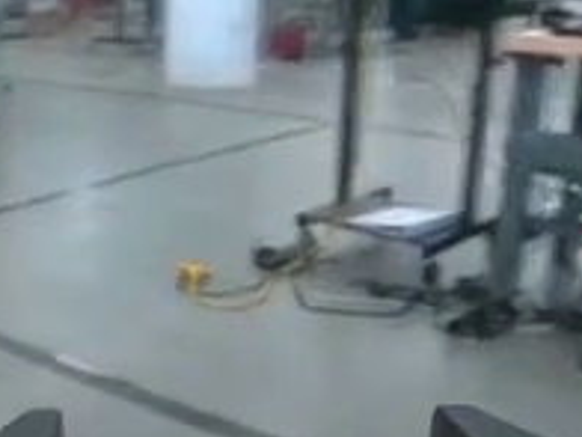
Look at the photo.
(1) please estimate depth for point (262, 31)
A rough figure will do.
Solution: 5.9 m
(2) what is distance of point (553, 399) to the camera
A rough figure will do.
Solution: 2.5 m
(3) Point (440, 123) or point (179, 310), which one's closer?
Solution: point (179, 310)
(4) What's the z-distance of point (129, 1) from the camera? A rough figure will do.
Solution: 5.9 m
